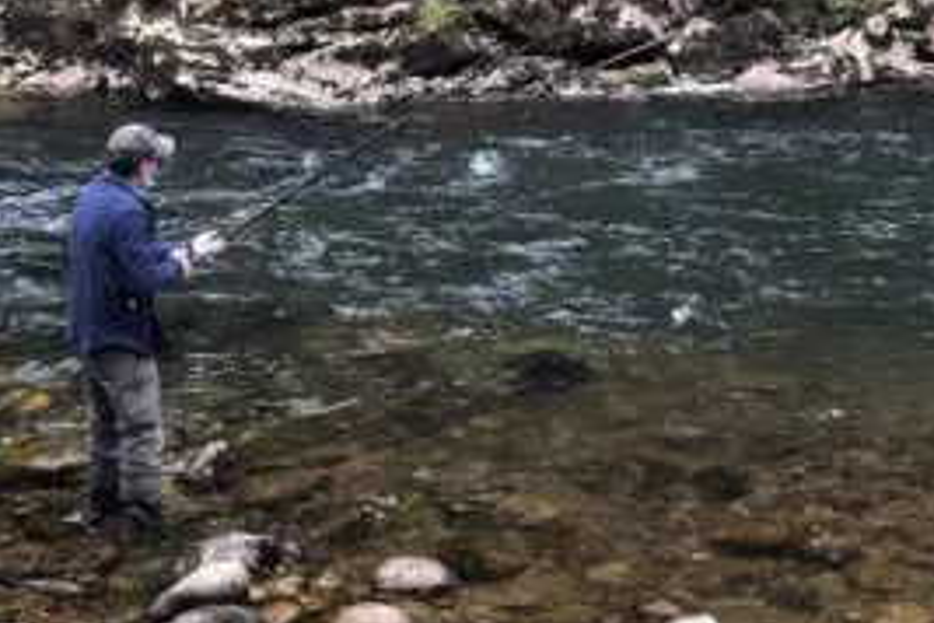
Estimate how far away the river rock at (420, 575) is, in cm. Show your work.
Edge pixels: (372, 575), (457, 578)
Physical span: about 36.5 cm
Apparent span = sqrt((457 - 372)^2 + (578 - 575)^2) = 85 px
Focal length: about 1630 px
Depth = focal length * physical span / apparent span = 1630 * 36.5 / 85 = 699.9 cm
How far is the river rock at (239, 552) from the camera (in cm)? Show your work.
Edge pixels: (198, 545), (280, 555)
Physical span: about 36.2 cm
Apparent span = sqrt((280 - 198)^2 + (555 - 545)^2) = 83 px
Depth = focal length * physical span / apparent span = 1630 * 36.2 / 83 = 710.9 cm
